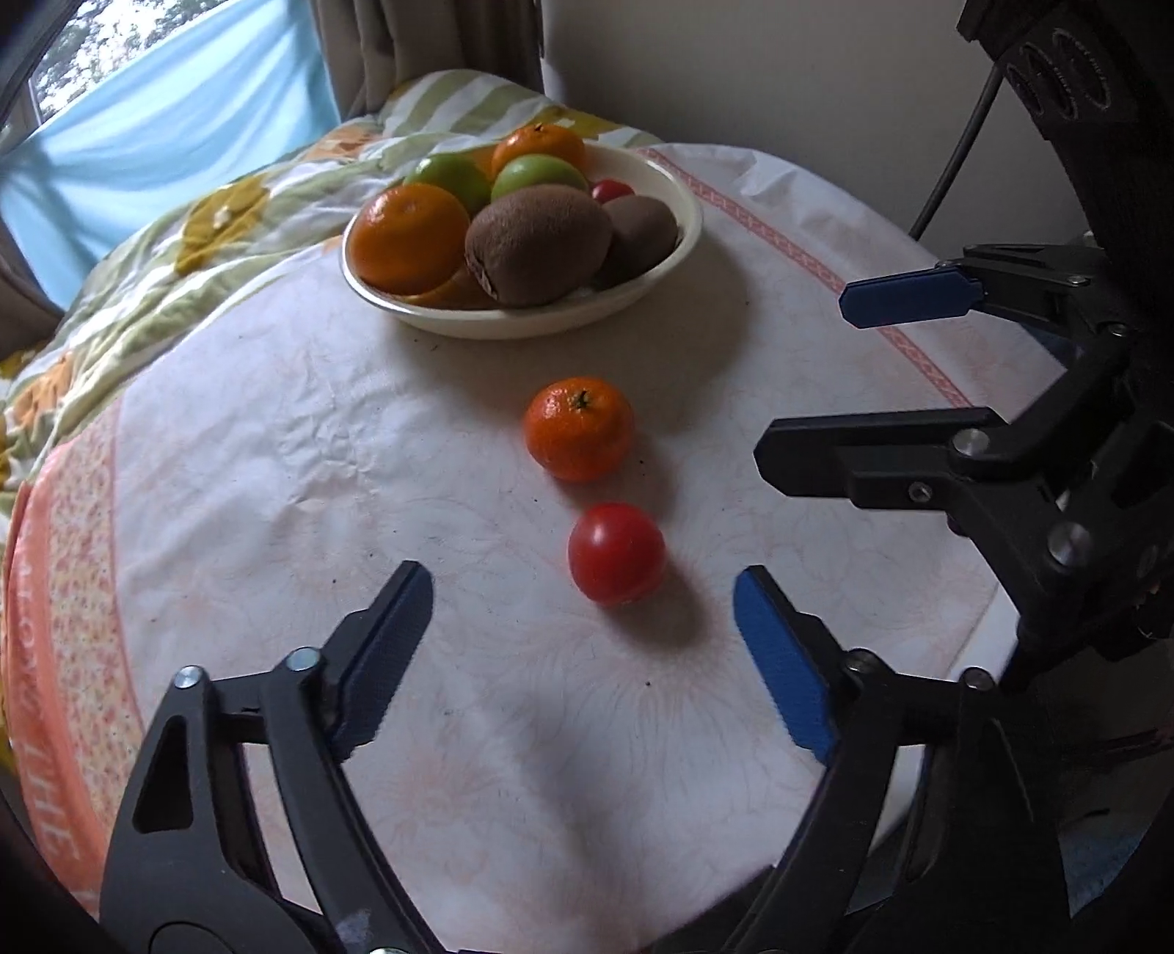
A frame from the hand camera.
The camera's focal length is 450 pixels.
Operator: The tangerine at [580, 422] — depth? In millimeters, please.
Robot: I'd say 148 millimeters.
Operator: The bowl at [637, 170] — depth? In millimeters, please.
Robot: I'd say 248 millimeters.
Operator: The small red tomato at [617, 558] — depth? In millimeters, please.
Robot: I'd say 130 millimeters.
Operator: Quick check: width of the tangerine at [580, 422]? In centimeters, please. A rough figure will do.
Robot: I'd put it at 4 centimeters.
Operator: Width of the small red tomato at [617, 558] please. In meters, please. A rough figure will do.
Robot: 0.03 meters, roughly.
